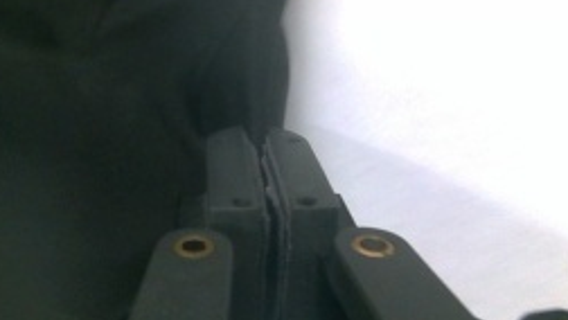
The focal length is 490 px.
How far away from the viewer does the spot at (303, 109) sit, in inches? 5.5 inches
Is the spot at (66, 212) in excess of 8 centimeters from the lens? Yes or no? yes
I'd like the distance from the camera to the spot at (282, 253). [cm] 8.1 centimeters
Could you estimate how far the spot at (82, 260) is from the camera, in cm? 11.8 centimeters
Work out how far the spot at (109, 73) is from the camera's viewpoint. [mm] 147 millimeters
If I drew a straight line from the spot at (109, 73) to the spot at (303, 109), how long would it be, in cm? 6.2 centimeters
